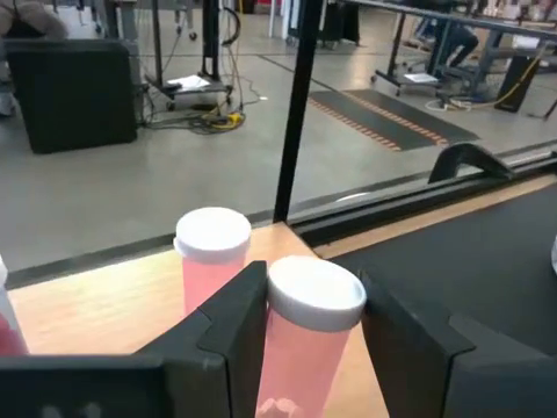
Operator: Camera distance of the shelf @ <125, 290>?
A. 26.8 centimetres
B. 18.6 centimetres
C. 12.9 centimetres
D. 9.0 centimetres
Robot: B
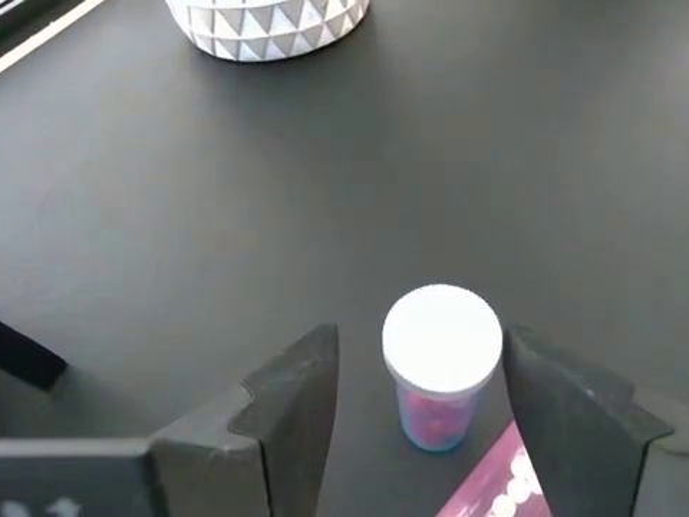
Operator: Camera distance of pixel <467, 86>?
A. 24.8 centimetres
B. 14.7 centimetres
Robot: A
